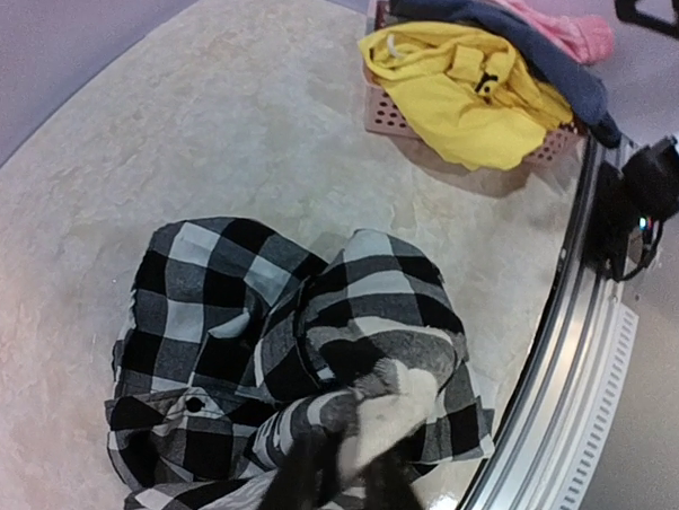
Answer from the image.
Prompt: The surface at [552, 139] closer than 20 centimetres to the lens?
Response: no

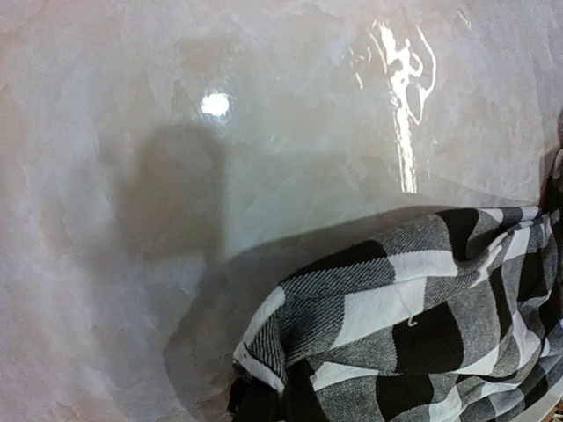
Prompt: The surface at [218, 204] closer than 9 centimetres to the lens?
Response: no

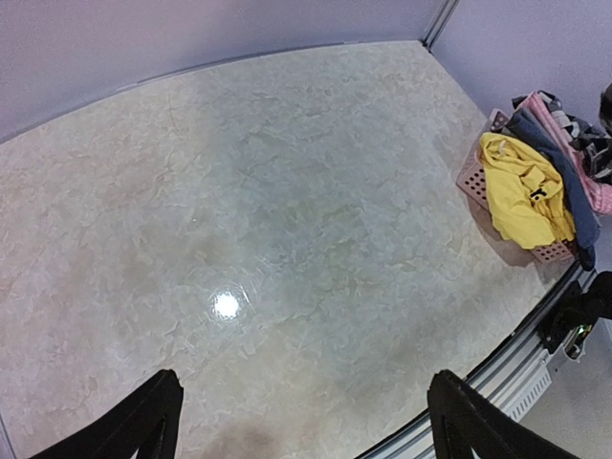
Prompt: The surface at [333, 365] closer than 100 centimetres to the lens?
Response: yes

